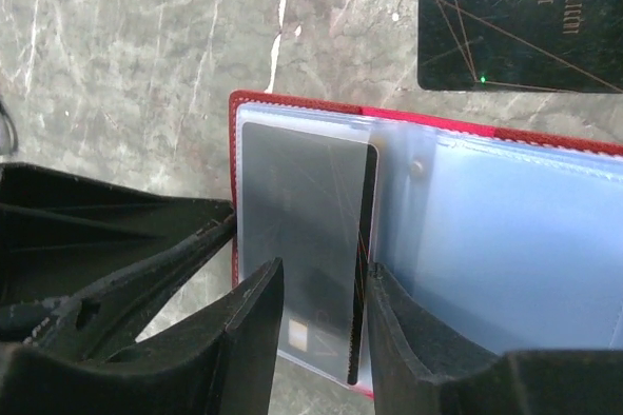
one word, left or right: which side of the dark card at x=308, y=173 is the black card at x=531, y=28 on in the picture? -> Right.
Picture-wise, does getting the black card at x=531, y=28 to the dark card at x=308, y=173 require moving it down or up? -> Down.
